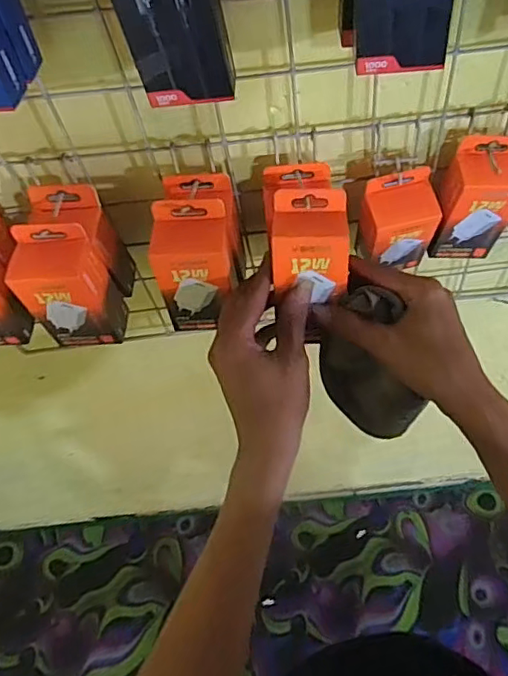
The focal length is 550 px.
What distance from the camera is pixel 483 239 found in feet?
1.553

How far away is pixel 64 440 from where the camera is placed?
1.000 m

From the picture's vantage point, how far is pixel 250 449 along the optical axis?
399 millimetres

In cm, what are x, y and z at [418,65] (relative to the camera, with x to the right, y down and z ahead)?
(9.4, -15.6, 28.5)

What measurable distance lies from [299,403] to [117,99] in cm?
25.7

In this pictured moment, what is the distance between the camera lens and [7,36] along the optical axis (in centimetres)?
28.9

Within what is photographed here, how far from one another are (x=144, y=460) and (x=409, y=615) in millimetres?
651

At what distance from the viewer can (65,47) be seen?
1.153ft

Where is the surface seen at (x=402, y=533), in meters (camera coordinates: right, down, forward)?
(0.345, 0.424, 1.352)

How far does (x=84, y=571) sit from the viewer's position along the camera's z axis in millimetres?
1374

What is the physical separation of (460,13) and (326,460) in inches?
46.66

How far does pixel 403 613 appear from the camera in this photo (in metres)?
1.288

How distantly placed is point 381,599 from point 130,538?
1.865 ft

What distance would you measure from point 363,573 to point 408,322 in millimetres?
1069

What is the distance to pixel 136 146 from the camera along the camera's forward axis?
0.436 metres

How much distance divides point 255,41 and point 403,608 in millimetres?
1252

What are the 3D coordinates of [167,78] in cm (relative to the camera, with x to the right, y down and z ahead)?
(-4.9, -14.9, 29.8)

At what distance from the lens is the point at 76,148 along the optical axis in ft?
1.374
